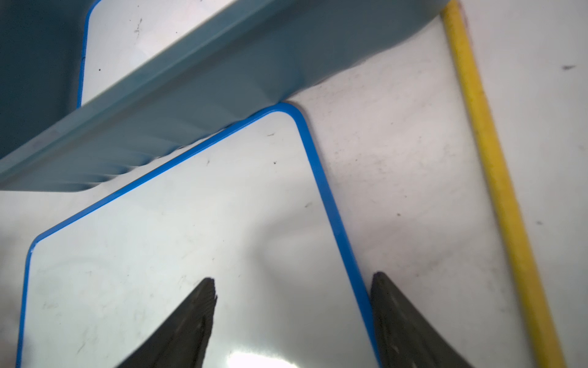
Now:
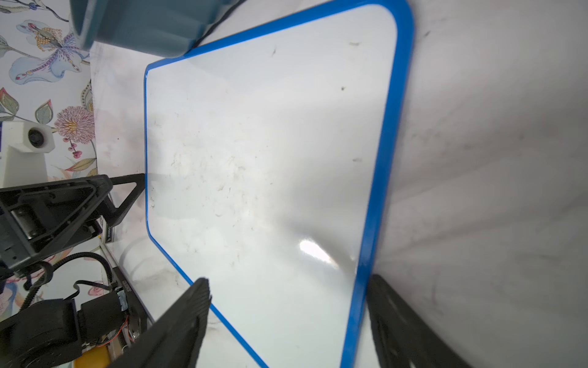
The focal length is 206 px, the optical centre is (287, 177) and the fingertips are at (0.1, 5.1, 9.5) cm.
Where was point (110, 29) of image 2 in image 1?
[20, 175]
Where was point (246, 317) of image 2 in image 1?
out of view
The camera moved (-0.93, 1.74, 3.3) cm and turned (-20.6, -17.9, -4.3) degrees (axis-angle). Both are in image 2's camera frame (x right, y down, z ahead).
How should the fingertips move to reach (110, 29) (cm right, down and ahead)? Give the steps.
In image 1: (20, 175)
Lens distortion: small, but non-square pixels can throw off triangulation
Depth by eye ≈ 14.0 cm
Right of the camera ≈ -12.1 cm
Down from the camera ≈ -9.4 cm
From the fingertips = (right, down, depth) - fingertips = (-12.1, -9.4, 14.0) - (0.1, 5.1, 9.5) = (-12.2, -14.5, 4.5) cm
If I closed now, would that point be between the fingertips? no
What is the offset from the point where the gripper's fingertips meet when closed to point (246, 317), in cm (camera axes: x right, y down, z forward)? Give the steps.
In image 1: out of view, so can't triangulate
Depth by eye ≈ 15.8 cm
Right of the camera ≈ -3.1 cm
Down from the camera ≈ 10.1 cm
From the fingertips = (right, down, depth) - fingertips = (-3.1, 10.1, 15.8) - (0.1, 5.1, 9.5) = (-3.2, 5.0, 6.3) cm
If I closed now, would that point be between the fingertips? no
